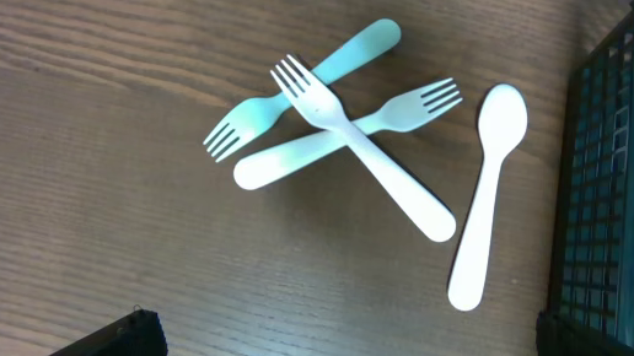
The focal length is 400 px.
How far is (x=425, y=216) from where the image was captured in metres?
0.261

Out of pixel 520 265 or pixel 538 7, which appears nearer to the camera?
pixel 520 265

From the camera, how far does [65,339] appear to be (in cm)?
25.7

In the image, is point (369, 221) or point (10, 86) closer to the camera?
point (369, 221)

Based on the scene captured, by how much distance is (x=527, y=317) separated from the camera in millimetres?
250

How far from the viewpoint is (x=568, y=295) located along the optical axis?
228 millimetres

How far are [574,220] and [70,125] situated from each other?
338 mm

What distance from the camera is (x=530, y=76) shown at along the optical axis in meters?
0.281

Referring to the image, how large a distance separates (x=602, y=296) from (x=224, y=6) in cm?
30.2

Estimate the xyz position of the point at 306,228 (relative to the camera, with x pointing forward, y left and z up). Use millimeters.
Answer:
(265, 6, -34)

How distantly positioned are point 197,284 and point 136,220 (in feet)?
0.192

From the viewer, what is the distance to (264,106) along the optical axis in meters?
0.275

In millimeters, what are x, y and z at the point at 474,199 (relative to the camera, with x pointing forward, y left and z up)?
(264, -108, -15)

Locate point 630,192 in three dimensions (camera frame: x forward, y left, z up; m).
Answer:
(0.180, -0.151, -0.007)

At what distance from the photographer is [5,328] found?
0.260 meters

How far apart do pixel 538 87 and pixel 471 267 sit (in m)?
0.140

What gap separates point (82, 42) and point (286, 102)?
0.500 feet

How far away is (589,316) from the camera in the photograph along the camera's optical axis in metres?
0.202

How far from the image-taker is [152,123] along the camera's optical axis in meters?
0.283

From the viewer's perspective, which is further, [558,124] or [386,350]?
[558,124]

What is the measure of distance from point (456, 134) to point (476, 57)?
61 millimetres
